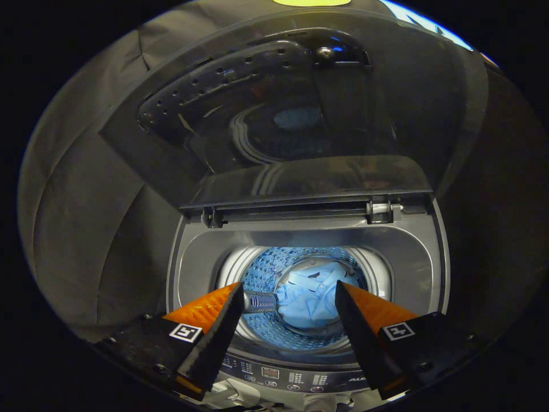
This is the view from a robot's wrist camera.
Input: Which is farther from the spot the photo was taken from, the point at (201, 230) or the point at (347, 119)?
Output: the point at (201, 230)
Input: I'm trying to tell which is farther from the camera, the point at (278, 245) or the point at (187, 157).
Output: the point at (278, 245)
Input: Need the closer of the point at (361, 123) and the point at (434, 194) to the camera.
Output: the point at (361, 123)
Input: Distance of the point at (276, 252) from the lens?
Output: ~28.4 centimeters
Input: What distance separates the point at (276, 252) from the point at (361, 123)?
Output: ~23.6 centimeters
